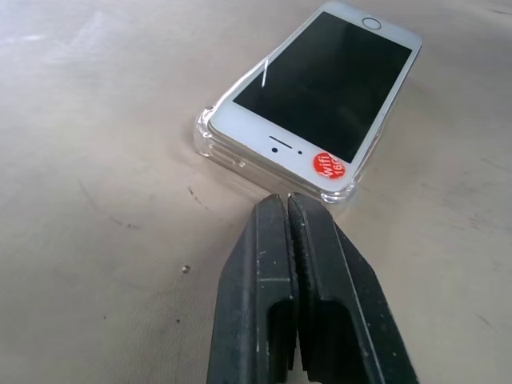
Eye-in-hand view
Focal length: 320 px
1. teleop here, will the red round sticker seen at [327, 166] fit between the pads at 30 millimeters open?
yes
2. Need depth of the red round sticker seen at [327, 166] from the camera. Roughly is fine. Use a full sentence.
The depth of the red round sticker seen at [327, 166] is 11 centimeters.
